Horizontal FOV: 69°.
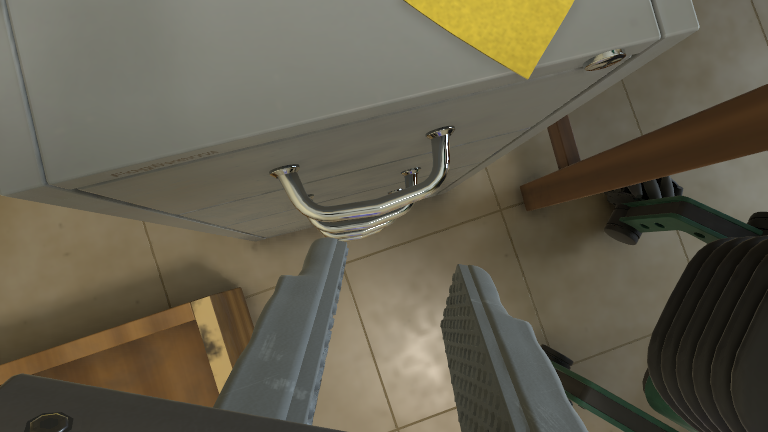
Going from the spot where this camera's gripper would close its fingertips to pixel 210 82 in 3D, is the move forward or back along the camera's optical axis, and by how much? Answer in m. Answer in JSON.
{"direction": "forward", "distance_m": 0.088}

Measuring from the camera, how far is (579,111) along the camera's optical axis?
3.467ft

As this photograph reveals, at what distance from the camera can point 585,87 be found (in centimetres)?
36.8

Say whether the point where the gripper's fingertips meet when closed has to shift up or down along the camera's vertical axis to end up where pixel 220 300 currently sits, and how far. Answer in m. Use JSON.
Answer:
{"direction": "down", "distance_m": 0.099}

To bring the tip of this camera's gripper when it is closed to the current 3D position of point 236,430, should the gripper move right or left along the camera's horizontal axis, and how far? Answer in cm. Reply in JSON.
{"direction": "left", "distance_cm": 2.2}

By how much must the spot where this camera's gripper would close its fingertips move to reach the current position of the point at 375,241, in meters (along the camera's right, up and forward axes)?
(-0.019, -0.023, 0.827)

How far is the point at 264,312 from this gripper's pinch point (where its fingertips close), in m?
0.069

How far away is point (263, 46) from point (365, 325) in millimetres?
777

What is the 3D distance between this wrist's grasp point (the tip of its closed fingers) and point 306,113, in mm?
123

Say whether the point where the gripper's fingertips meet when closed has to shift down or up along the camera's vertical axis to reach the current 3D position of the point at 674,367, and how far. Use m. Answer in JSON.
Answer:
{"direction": "down", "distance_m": 0.149}

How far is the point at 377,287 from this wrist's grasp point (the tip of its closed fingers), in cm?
82.8

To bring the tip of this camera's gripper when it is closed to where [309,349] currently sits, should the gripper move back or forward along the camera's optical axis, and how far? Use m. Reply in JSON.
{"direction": "back", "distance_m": 0.073}

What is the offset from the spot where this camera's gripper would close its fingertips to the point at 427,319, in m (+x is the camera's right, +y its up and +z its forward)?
(0.075, -0.164, 0.823)

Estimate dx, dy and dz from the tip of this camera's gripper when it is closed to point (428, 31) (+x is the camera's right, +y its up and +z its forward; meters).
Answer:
(0.019, 0.116, 0.097)

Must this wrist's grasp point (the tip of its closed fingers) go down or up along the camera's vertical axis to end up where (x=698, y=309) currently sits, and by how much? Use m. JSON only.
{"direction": "down", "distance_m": 0.081}

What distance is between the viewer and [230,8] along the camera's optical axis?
0.903 ft

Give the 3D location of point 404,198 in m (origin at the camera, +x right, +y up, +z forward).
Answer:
(0.014, 0.012, 0.375)

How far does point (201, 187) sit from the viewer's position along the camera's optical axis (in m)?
0.367

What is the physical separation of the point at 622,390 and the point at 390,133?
881 mm

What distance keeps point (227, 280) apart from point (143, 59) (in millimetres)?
760
